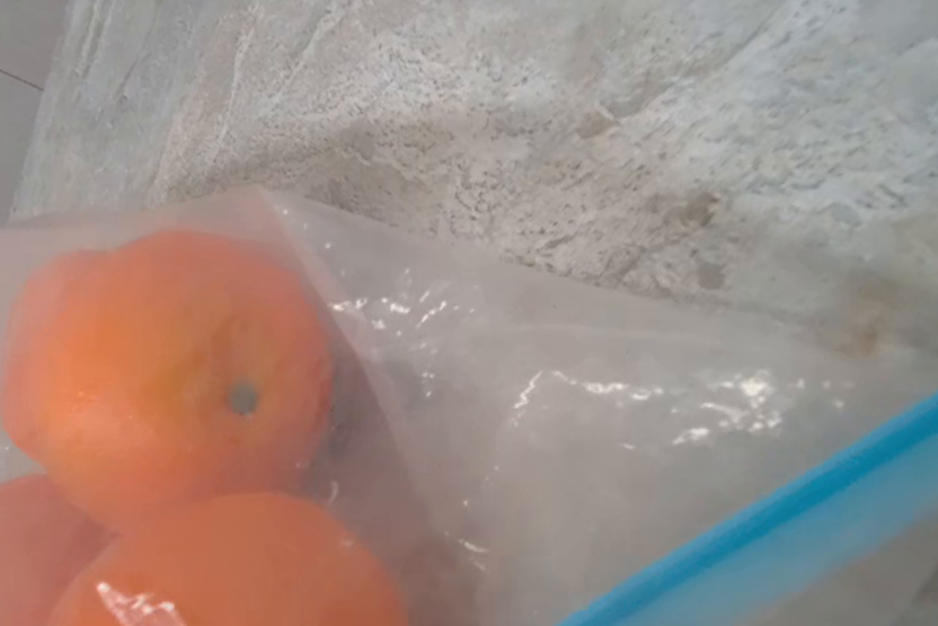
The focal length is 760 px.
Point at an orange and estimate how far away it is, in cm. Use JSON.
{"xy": [169, 346], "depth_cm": 16.5}
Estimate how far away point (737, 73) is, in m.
0.155
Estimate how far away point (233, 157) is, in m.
0.303
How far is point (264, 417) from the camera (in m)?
0.173
